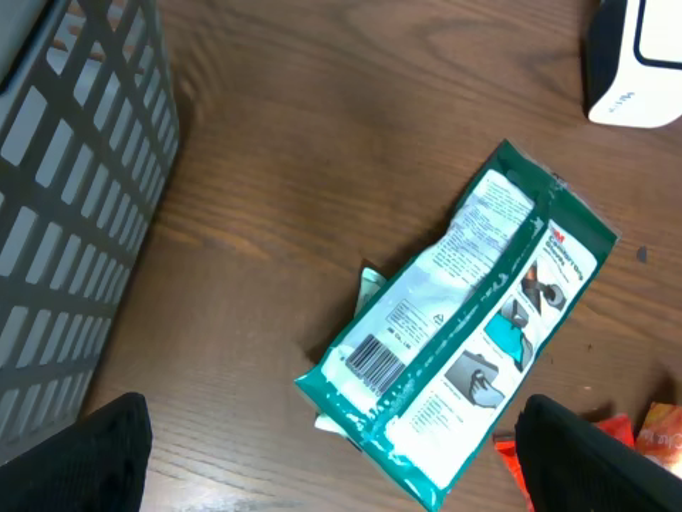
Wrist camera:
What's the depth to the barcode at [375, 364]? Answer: 0.338 meters
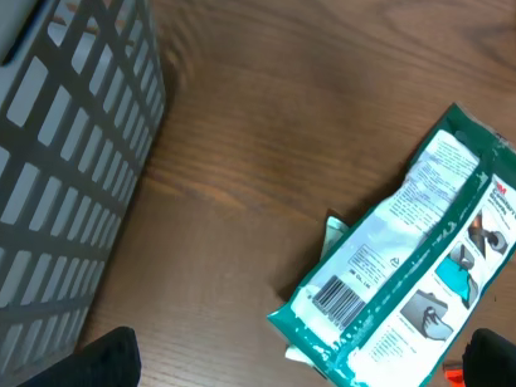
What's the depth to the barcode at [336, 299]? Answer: 0.338 meters
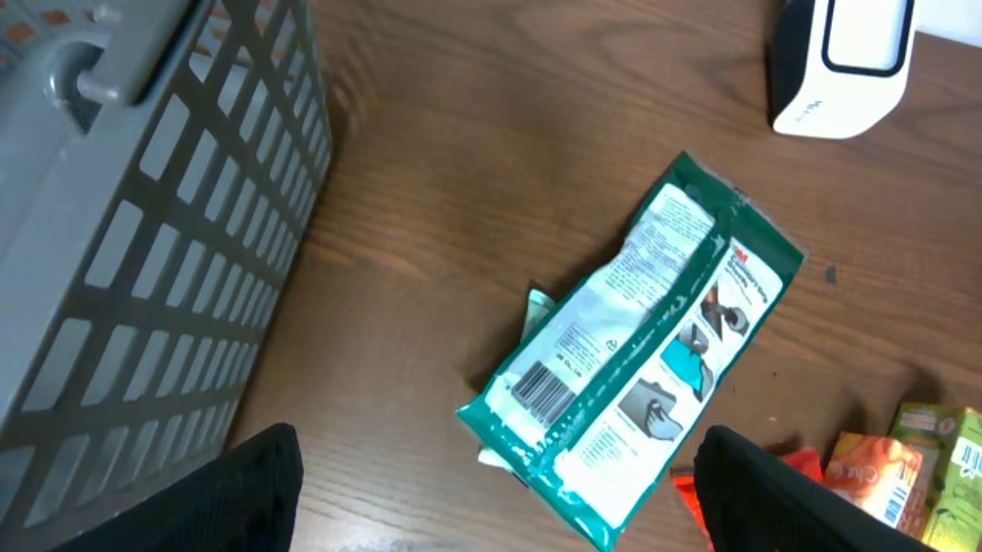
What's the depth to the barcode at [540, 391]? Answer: 0.338 meters
